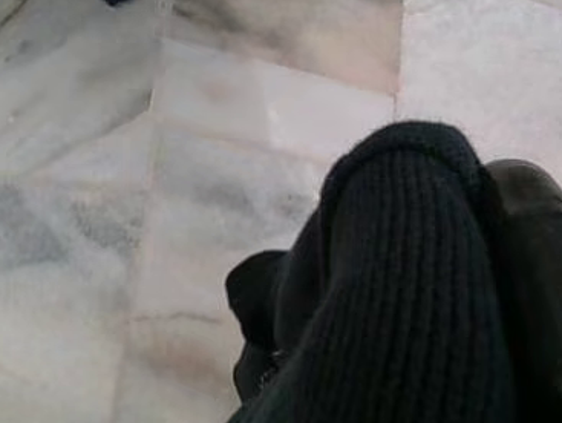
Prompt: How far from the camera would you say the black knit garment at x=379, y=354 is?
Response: 5.6 cm

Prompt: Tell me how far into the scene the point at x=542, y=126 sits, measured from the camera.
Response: 74.7 cm

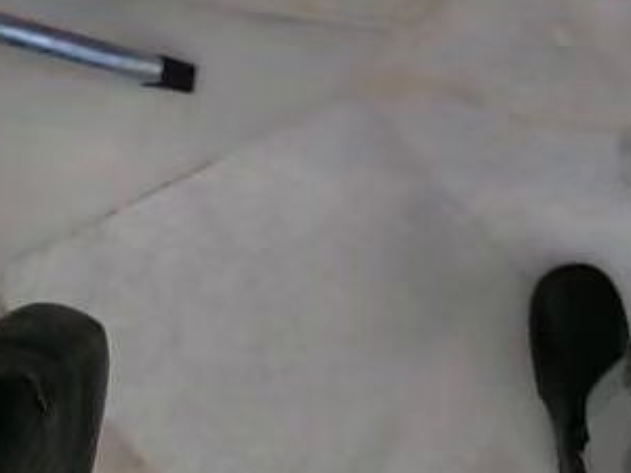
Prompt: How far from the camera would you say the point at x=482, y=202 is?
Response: 62.9 cm

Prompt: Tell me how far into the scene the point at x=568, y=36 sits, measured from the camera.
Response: 62.0 cm

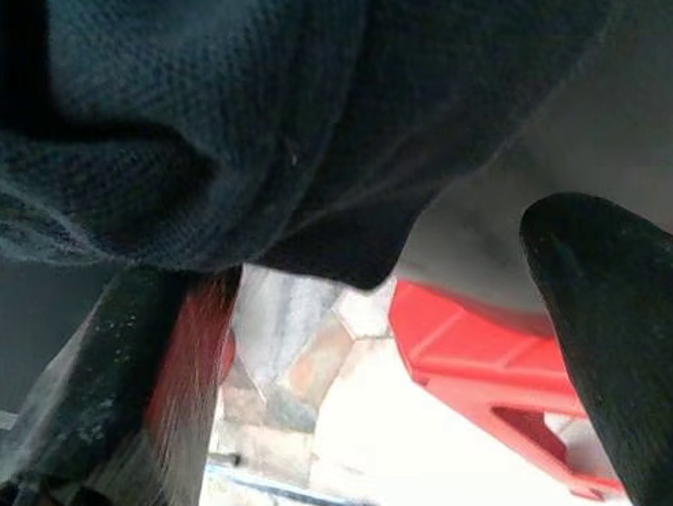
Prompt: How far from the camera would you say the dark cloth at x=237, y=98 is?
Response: 5.5 cm

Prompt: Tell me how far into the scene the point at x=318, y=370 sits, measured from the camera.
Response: 109.6 cm

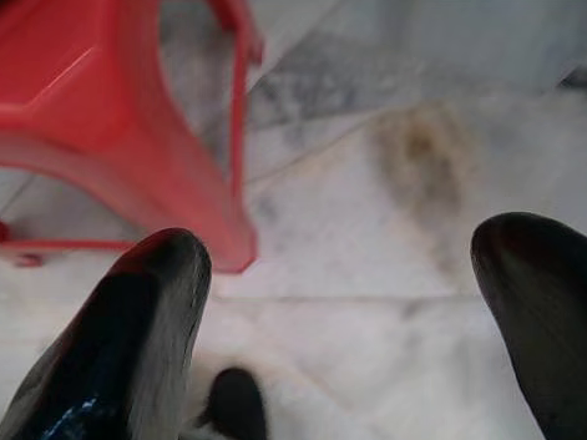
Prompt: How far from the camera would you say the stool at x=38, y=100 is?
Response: 21.2 cm

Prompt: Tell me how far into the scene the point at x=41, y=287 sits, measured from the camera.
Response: 64.7 cm

